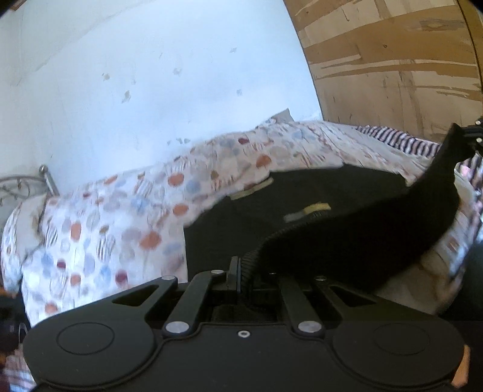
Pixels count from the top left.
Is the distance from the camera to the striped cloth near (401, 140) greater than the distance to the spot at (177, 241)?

Yes

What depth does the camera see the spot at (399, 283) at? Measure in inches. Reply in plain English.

In this image, the depth of the spot at (399, 283) is roughly 10.3 inches.

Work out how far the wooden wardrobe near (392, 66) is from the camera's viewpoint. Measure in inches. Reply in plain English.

The wooden wardrobe near (392, 66) appears at a camera distance of 30.6 inches.

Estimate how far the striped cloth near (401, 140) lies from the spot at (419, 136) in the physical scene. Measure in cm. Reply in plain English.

Going straight from the spot at (419, 136) to the striped cloth near (401, 140) covers 30.7 centimeters.

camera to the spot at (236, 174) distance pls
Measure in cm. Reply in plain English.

The spot at (236, 174) is at a depth of 75.6 centimeters.

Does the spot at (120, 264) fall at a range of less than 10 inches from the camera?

No

